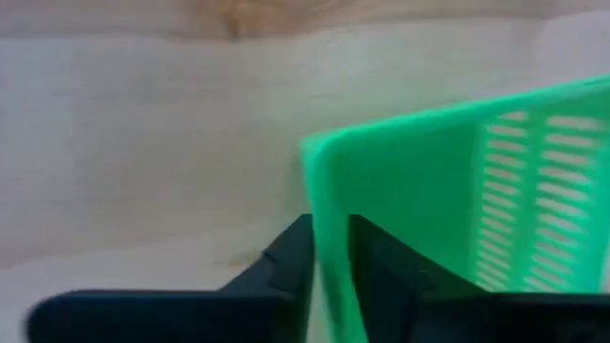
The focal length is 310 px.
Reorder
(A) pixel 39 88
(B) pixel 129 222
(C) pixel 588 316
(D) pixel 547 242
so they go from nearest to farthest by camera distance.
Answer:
(C) pixel 588 316, (A) pixel 39 88, (B) pixel 129 222, (D) pixel 547 242

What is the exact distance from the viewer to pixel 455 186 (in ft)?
0.471

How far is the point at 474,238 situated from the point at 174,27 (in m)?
0.159

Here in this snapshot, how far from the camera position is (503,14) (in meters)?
0.140

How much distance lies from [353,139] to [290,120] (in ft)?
0.090

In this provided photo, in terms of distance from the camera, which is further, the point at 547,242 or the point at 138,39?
the point at 547,242

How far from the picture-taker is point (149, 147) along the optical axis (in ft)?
0.389

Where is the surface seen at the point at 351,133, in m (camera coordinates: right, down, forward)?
(0.020, -0.016, 0.132)

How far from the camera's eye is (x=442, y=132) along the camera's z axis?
0.135 meters

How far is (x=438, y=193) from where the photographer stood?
14.2 cm

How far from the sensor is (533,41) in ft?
0.490

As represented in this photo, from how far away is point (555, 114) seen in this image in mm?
138

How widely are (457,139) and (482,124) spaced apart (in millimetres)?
13

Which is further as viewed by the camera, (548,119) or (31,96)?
(548,119)

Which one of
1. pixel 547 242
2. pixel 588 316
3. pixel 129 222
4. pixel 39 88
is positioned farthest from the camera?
pixel 547 242

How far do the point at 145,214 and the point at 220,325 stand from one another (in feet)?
0.349

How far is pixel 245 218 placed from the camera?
0.455ft

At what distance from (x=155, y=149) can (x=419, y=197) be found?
112 millimetres

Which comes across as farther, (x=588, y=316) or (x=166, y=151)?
(x=166, y=151)

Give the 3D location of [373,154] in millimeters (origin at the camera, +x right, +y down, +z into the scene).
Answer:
(28, -7, 130)

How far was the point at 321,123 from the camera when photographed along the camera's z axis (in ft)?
0.439

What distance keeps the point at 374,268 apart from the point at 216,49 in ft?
0.303

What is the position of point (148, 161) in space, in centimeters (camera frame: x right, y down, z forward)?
(-6.0, -0.4, 12.0)
